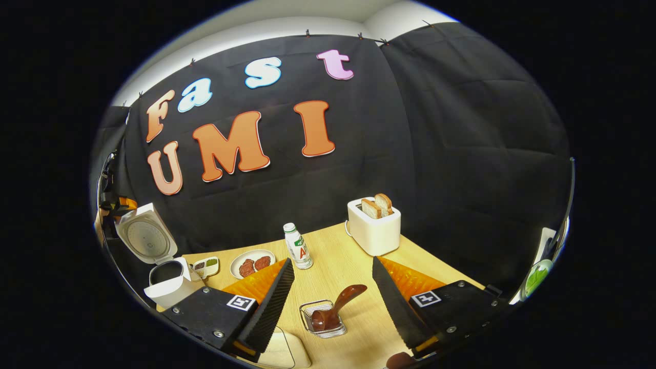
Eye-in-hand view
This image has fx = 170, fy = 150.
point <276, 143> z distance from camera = 0.653 meters
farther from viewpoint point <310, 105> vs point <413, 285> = point <310, 105>
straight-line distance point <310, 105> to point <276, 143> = 0.245 meters
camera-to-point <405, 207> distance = 0.906 meters
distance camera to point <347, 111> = 0.687 meters
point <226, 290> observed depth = 0.070 meters
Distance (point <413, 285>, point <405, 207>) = 0.915 meters
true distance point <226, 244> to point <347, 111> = 0.993 meters
